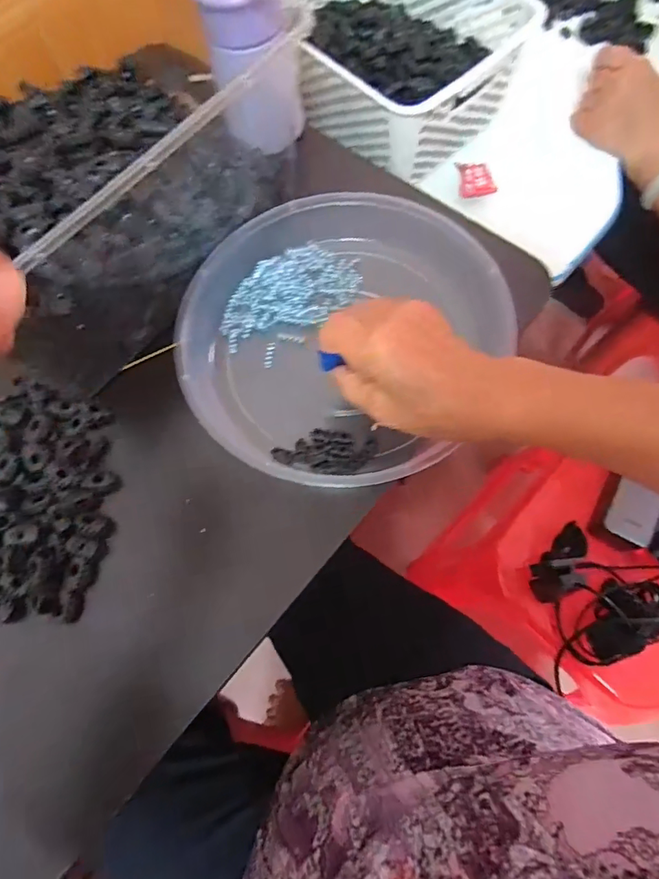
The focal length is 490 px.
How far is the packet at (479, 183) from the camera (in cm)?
54.7
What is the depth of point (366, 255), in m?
0.35
